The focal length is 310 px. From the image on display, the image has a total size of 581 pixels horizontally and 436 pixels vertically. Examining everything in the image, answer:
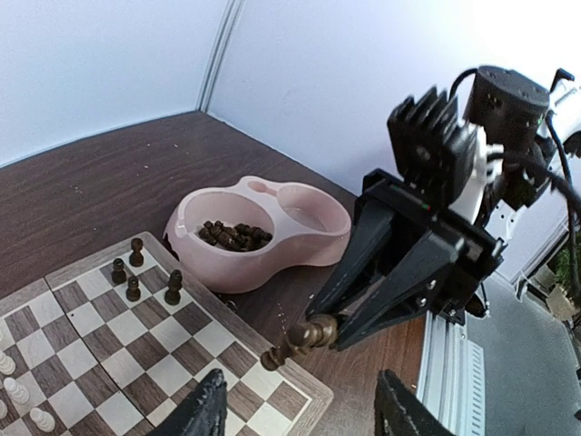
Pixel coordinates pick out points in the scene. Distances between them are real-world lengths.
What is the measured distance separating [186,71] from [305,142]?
0.369m

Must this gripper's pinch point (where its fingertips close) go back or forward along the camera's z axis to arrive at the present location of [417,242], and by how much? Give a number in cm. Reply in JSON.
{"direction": "forward", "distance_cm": 6.7}

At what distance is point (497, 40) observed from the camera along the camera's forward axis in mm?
482

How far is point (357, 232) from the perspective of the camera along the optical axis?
0.586 feet

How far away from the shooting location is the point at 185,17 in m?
0.570

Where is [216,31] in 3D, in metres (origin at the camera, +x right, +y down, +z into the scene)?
(-0.222, -0.528, 0.693)

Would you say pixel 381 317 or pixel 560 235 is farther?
pixel 560 235

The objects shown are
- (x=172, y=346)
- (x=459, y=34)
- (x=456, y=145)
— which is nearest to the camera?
(x=456, y=145)

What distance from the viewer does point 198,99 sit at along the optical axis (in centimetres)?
79.8

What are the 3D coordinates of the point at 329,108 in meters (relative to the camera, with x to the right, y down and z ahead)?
(0.075, -0.290, 0.711)

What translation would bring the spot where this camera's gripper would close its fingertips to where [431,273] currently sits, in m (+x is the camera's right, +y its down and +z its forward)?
(0.070, -0.028, 0.058)

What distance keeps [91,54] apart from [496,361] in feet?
3.004

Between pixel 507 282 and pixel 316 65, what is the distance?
0.746 m

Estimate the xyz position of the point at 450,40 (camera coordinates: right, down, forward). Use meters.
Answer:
(0.333, -0.408, 0.528)

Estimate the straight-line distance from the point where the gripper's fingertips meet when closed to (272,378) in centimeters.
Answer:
19.7

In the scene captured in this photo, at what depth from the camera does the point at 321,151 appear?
2.503 feet

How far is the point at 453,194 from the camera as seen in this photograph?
0.131 metres

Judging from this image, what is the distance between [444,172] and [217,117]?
84.4 cm

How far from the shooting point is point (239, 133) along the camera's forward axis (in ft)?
2.442

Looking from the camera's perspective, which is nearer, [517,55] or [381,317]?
[381,317]

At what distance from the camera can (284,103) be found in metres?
0.751

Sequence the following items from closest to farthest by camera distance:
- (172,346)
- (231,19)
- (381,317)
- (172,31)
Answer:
(381,317)
(172,346)
(172,31)
(231,19)

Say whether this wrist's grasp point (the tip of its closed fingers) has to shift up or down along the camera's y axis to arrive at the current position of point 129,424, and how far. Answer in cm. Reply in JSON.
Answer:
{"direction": "down", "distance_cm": 10.1}

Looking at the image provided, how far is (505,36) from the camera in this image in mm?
470

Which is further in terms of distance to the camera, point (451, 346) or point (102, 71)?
point (102, 71)

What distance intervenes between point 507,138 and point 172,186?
1.527 feet

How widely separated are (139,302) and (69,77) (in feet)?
1.478
